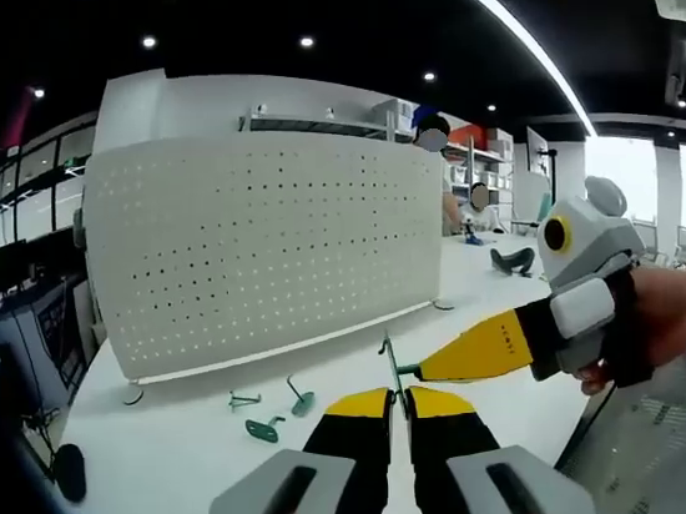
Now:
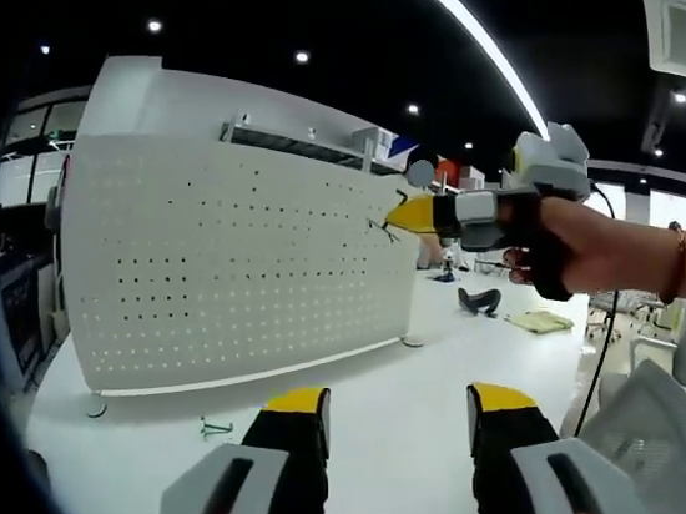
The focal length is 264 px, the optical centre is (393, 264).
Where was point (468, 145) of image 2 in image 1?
[491, 107]
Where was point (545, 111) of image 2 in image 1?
[565, 69]
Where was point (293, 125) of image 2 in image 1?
[311, 108]
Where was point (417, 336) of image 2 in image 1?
[448, 299]
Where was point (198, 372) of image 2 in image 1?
[230, 350]
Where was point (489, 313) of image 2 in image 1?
[523, 273]
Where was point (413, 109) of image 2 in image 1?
[429, 77]
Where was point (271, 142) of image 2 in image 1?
[291, 126]
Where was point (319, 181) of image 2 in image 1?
[330, 153]
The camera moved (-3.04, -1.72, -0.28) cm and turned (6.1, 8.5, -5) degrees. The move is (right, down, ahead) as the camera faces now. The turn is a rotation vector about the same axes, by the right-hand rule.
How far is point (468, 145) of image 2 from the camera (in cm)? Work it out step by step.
In image 1: (491, 107)
Lens distortion: too large to triangulate
Depth by eye ≈ 453.1 cm
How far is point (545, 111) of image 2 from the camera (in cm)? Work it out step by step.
In image 1: (565, 69)
Lens distortion: too large to triangulate
Depth by eye ≈ 275.9 cm
